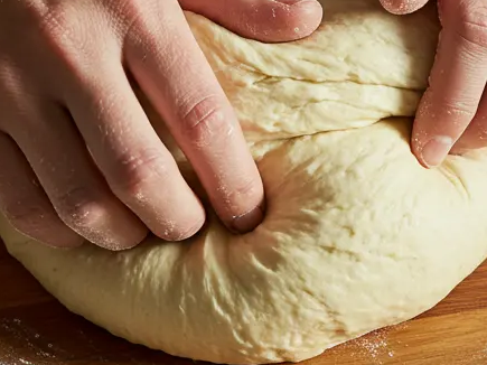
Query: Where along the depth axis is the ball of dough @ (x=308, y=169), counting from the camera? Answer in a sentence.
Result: I'd say 78.9 cm.
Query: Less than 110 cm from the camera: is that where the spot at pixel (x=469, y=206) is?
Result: Yes
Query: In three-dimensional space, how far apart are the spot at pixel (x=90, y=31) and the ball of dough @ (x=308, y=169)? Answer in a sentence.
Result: My estimate is 11.4 cm.
